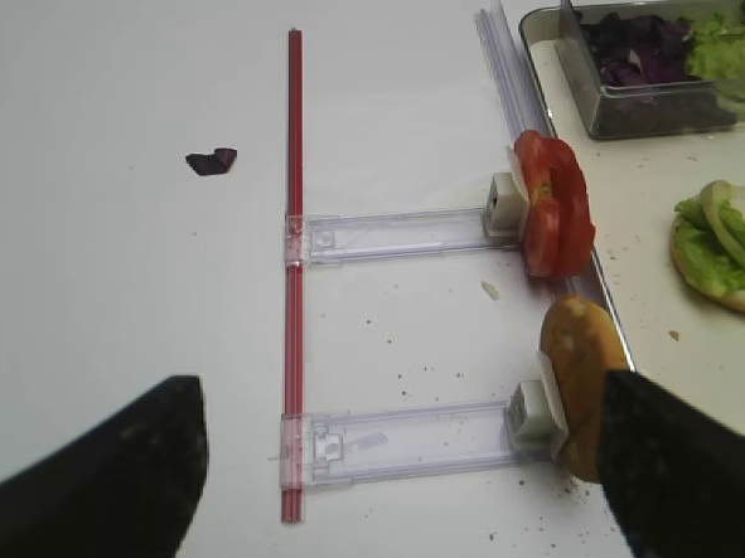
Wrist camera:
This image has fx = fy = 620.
Is the dark purple scrap seen at (217,163) positioned less than 29 centimeters from the arm's fingertips? Return a boolean.
Answer:
false
